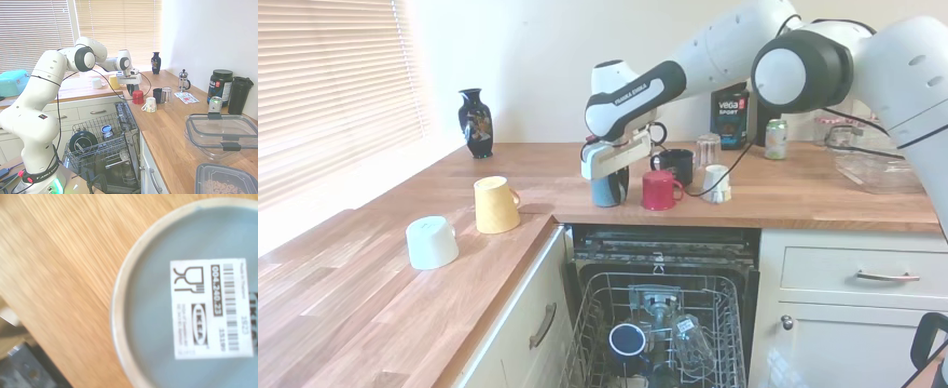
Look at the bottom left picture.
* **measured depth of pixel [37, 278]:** 16 cm
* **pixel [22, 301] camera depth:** 16 cm
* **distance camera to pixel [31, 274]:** 16 cm
